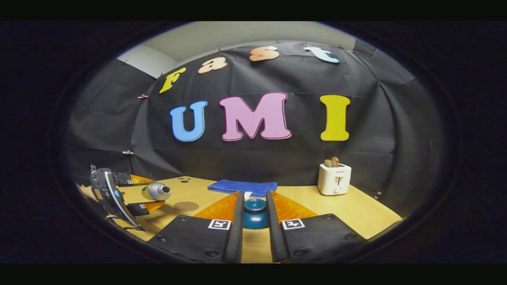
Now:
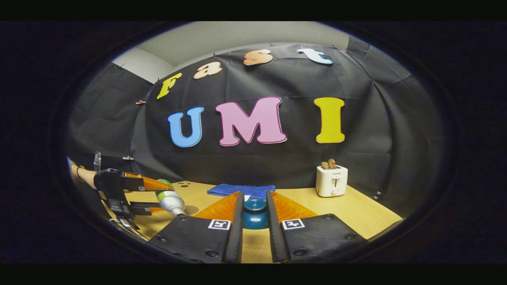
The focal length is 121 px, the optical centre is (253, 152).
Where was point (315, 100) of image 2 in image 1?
[321, 97]
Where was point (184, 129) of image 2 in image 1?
[186, 123]
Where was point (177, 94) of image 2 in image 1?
[180, 88]
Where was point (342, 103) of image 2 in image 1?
[348, 101]
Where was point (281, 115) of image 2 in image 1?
[286, 111]
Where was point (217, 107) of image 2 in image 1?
[221, 102]
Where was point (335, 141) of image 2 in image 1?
[339, 139]
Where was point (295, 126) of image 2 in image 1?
[300, 123]
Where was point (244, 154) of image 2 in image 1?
[247, 150]
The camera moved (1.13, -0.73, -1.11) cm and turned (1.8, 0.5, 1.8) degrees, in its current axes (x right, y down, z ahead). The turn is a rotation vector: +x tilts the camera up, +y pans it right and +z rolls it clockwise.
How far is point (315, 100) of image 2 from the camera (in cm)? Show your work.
Match in image 1: (321, 97)
Lens distortion: too large to triangulate
Depth ≈ 48.3 cm
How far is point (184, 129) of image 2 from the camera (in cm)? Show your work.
Match in image 1: (186, 123)
Lens distortion: too large to triangulate
Depth ≈ 70.5 cm
